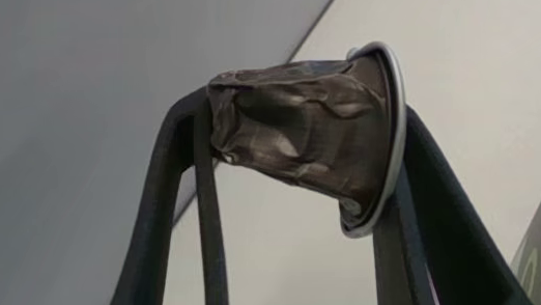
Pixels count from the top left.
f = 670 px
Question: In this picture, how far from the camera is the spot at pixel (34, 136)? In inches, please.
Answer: 6.4 inches

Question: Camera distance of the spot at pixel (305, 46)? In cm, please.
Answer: 30.1 centimeters

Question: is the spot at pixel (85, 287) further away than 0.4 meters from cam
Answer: Nope

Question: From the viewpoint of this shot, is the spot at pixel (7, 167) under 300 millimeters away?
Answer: Yep

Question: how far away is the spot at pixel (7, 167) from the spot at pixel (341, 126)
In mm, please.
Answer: 92 millimeters

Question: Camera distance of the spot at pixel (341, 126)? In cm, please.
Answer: 10.1 centimeters

